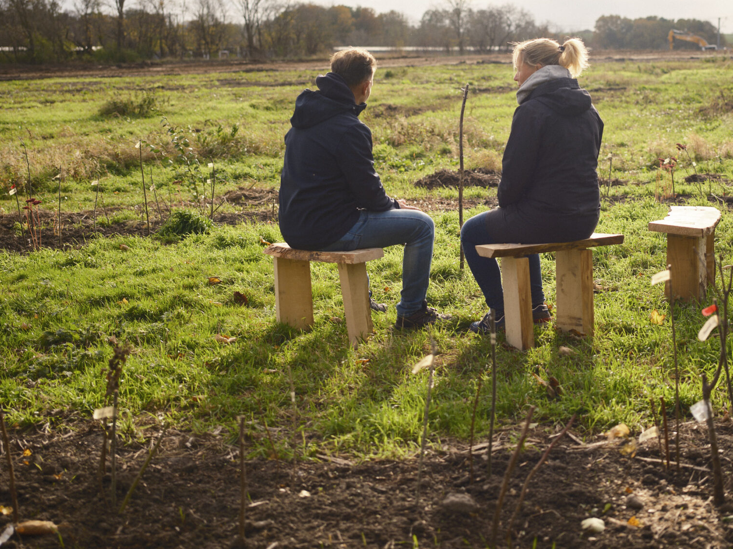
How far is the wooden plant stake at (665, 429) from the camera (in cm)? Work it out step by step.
Opposite edges: (662, 397), (669, 471)
Real size: about 30.9 cm
Size in the image = sqrt((669 - 662)^2 + (471 - 397)^2) = 74 px
Focal length: about 730 px
Distance = focal length * real size / size in the image = 730 * 30.9 / 74 = 304.8 cm
